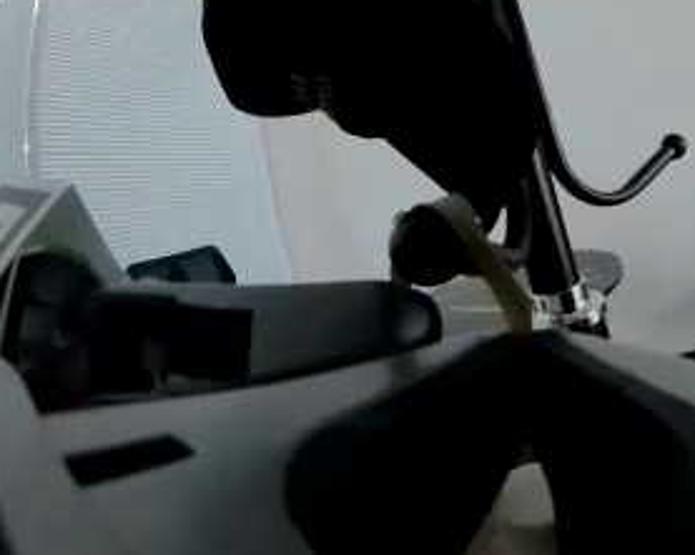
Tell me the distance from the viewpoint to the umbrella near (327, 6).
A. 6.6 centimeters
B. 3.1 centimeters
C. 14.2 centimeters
C. 14.2 centimeters
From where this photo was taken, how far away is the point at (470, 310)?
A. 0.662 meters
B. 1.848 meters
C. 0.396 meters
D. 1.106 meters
D. 1.106 meters
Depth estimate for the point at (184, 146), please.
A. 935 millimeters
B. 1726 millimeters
B. 1726 millimeters
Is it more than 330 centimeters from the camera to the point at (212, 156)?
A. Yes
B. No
B. No
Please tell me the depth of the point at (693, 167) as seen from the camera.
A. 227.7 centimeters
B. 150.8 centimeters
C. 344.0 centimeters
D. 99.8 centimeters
D. 99.8 centimeters
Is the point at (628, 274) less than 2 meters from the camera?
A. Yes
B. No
A. Yes
